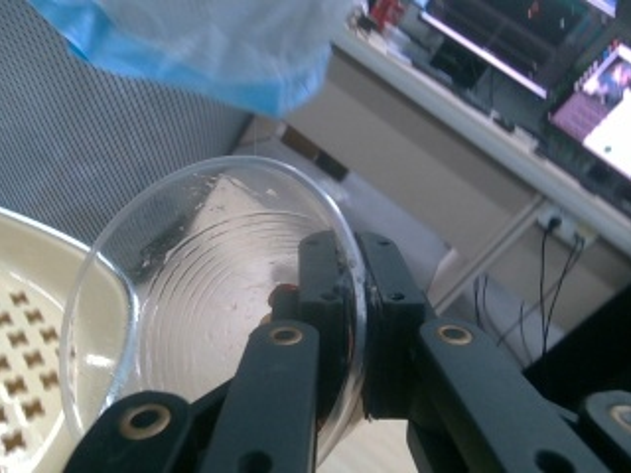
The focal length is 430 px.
Q1. Which would the camera see as farther away: the blue-white bag at (211, 50) or the surface at (491, 115)? Reply in plain English.
A1. The surface at (491, 115) is farther.

Q2. Which is farther away in this picture, the surface at (503, 322) or the surface at (592, 274)? Reply in plain English.
A2. The surface at (503, 322), by depth.

Q3. how much further is the surface at (529, 117) than the surface at (164, 30) from the cam
Reply in plain English.
A3. About 1.49 meters.

